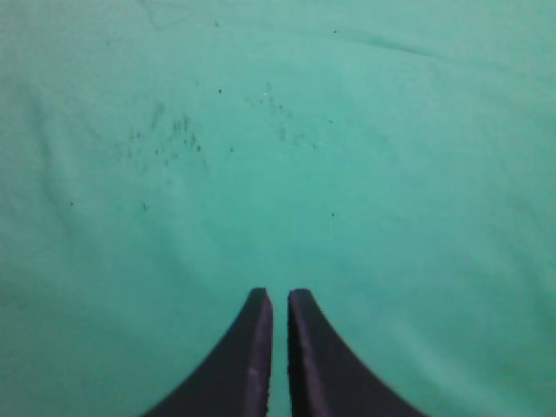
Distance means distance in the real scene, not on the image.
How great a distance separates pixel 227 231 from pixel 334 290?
76 millimetres

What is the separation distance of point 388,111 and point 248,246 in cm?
13.1

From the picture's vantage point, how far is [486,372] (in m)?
0.24

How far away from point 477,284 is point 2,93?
34.1 centimetres

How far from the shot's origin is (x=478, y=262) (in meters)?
0.26

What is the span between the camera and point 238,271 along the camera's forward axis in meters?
0.26

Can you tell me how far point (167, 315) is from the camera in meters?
0.26

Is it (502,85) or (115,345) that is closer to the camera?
(115,345)

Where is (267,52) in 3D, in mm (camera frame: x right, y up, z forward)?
(-9, 101, 306)

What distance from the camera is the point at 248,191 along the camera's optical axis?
27.8 cm

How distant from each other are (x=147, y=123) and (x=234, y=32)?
0.303 feet

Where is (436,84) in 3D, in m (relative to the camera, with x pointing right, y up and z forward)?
(0.107, 0.074, 0.294)

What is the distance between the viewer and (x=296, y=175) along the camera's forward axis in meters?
0.28

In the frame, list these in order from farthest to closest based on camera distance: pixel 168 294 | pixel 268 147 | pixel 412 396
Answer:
1. pixel 268 147
2. pixel 168 294
3. pixel 412 396

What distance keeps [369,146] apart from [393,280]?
3.46 inches

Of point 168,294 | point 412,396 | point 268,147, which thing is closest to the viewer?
point 412,396

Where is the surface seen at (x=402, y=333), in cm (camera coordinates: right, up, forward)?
(7.2, -8.2, 25.0)

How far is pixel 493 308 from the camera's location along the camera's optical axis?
25.3cm

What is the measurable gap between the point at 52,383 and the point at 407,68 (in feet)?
0.98

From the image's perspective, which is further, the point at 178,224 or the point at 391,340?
the point at 178,224

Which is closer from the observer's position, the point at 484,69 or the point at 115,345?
the point at 115,345

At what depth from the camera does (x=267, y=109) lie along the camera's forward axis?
0.29 meters

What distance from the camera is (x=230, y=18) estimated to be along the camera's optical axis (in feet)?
1.03
